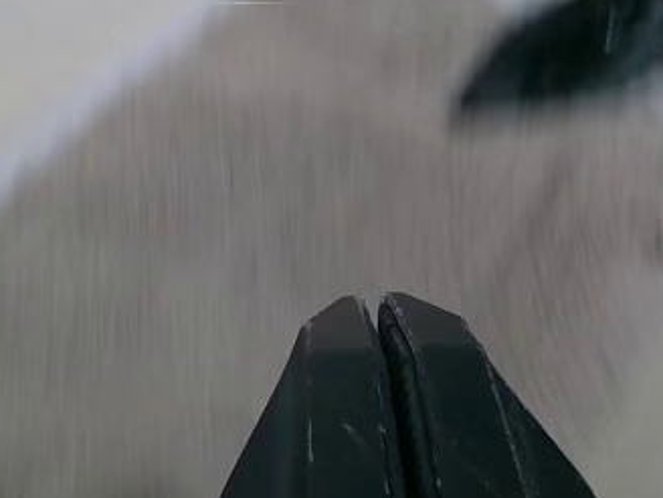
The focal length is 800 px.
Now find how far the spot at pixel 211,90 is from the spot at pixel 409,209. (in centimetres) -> 8.7
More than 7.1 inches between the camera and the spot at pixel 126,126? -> yep
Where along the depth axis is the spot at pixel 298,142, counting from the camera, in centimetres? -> 23.8
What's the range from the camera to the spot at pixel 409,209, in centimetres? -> 21.4
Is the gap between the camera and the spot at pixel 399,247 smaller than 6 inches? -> nope
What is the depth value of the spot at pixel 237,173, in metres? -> 0.227
